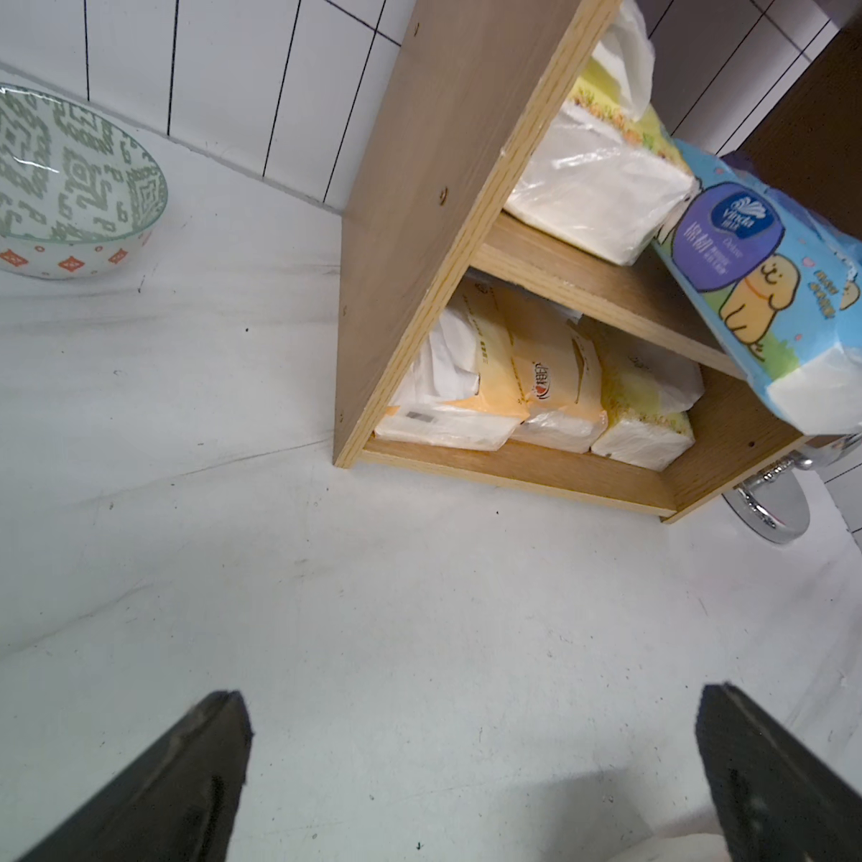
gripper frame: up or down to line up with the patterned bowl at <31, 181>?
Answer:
Move up.
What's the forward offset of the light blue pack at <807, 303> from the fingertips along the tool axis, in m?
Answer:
Looks like 0.130 m.
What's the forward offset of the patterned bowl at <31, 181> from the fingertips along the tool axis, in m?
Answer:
Looks like 0.258 m.
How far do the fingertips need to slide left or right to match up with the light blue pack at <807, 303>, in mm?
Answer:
Approximately 137 mm to the right.
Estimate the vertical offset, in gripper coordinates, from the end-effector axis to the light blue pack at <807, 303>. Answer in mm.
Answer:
It's 45 mm up in the gripper's frame.
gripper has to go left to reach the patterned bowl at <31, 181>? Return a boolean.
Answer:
True
